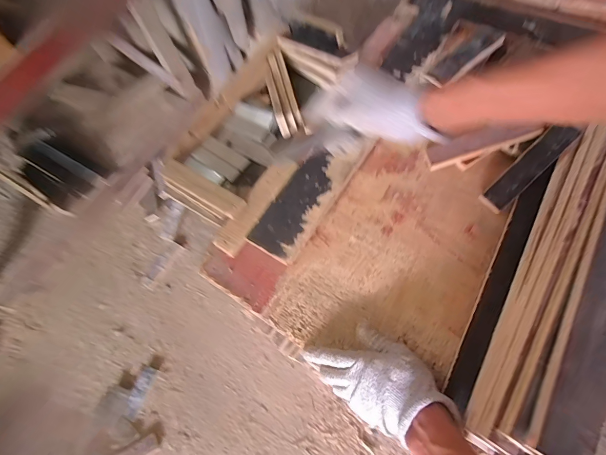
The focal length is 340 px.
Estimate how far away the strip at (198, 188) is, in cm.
59.6
